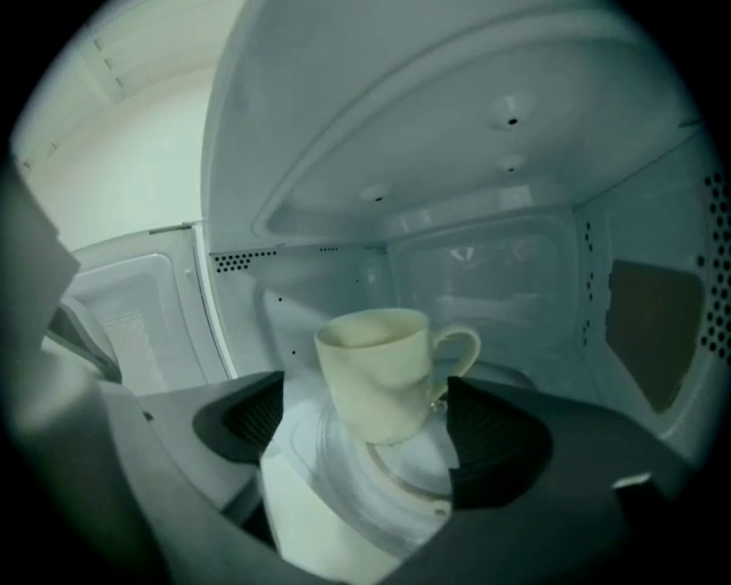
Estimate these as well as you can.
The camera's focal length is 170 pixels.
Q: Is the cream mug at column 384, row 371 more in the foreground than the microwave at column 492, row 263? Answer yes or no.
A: Yes.
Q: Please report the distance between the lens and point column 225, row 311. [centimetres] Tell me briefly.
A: The depth of point column 225, row 311 is 12.3 centimetres.
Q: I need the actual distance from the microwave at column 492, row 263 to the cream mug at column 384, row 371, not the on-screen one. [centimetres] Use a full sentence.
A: The vector from the microwave at column 492, row 263 to the cream mug at column 384, row 371 has a length of 20.2 centimetres.
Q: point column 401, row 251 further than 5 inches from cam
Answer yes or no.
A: Yes.
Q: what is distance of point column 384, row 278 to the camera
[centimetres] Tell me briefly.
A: The depth of point column 384, row 278 is 29.6 centimetres.
